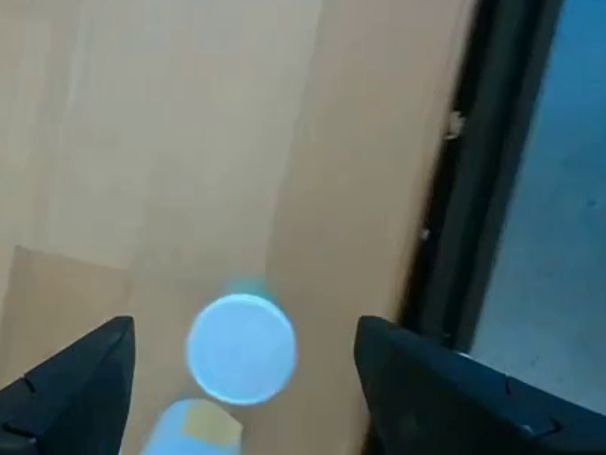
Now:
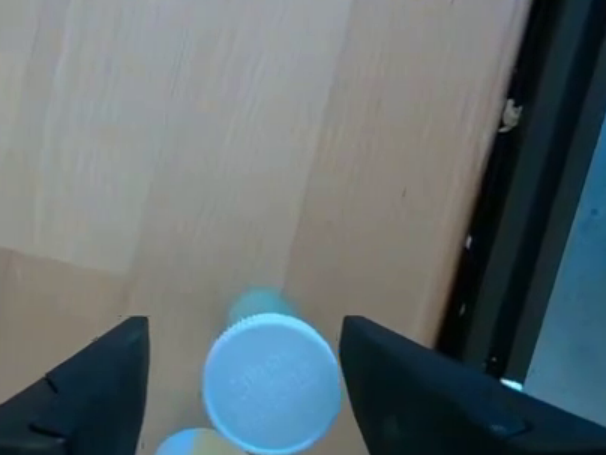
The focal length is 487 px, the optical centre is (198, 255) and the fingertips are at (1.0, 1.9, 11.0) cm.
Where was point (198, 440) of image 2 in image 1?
[192, 409]
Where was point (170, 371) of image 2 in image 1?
[165, 352]
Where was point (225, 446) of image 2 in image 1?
[215, 411]
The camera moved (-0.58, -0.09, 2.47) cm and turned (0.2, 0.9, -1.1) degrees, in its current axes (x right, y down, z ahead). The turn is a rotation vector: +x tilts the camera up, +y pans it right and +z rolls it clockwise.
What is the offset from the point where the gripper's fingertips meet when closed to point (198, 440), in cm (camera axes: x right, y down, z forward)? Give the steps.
Match in image 1: (192, 409)
Lens distortion: small
With the camera's turn undone = (192, 409) rotated by (-0.2, -0.9, 1.1) degrees = (181, 411)
Parallax in y = 411 - 440 = -29 px
Pixels from centre = 411 - 255 = 156 px
Depth = (focal length · move down - pixels from centre · move ahead) / parallax = (487 · (-0.09) - 156 · 2.47) / (-29) = (-43.83 - 385.32) / (-29) = -429.15 / (-29) = 14.8 cm
Right of the camera = (x - centre x) · depth / focal length = (198 - 198) · 14.8 / 487 = 0.0 cm
Down from the camera = (y - centre y) · depth / focal length = (440 - 255) · 14.8 / 487 = 5.6 cm
From the fingertips = (right, down, depth) - fingertips = (0.0, 5.6, 14.8) - (1.0, 1.9, 11.0) = (-1.0, 3.7, 3.8) cm
Would the fingertips close on that exact spot? no
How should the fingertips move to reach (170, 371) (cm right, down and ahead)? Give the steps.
Match in image 1: (165, 352)
Lens distortion: small
With the camera's turn undone = (165, 352) rotated by (-0.2, -0.9, 1.1) degrees = (155, 353)
Parallax in y = 353 - 371 = -18 px
Pixels from centre = 353 - 255 = 98 px
Depth = (focal length · move down - pixels from centre · move ahead) / parallax = (487 · (-0.09) - 98 · 2.47) / (-18) = (-43.83 - 242.06) / (-18) = -285.89 / (-18) = 15.9 cm
Right of the camera = (x - centre x) · depth / focal length = (170 - 198) · 15.9 / 487 = -0.9 cm
Down from the camera = (y - centre y) · depth / focal length = (371 - 255) · 15.9 / 487 = 3.8 cm
From the fingertips = (right, down, depth) - fingertips = (-0.9, 3.8, 15.9) - (1.0, 1.9, 11.0) = (-1.9, 1.9, 4.9) cm
Would the fingertips close on that exact spot? no
